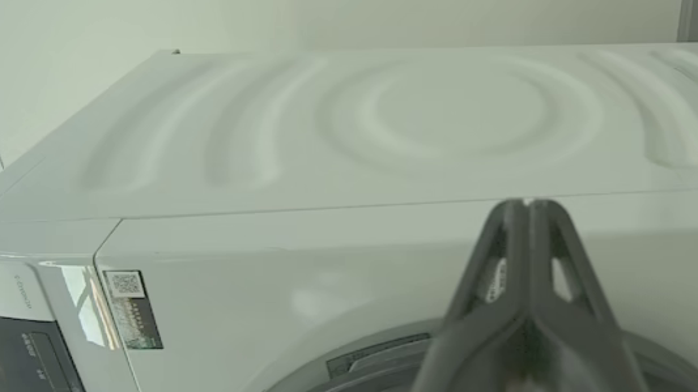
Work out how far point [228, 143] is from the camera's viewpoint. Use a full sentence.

The estimated depth of point [228, 143] from the camera is 59.8 cm.

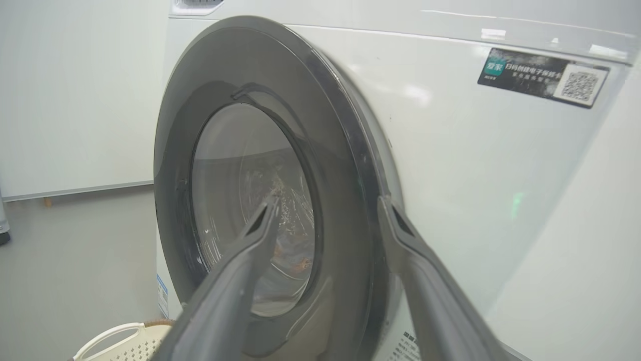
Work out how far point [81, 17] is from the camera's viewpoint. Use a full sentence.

The estimated depth of point [81, 17] from the camera is 67.4 cm.

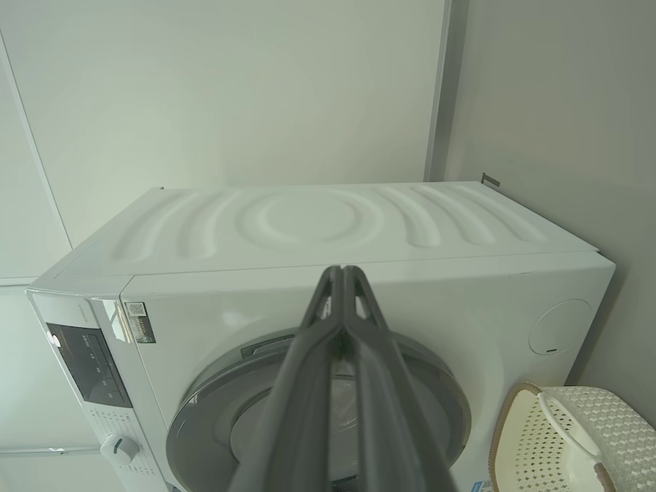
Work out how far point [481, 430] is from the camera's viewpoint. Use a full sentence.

The estimated depth of point [481, 430] from the camera is 58.3 cm.

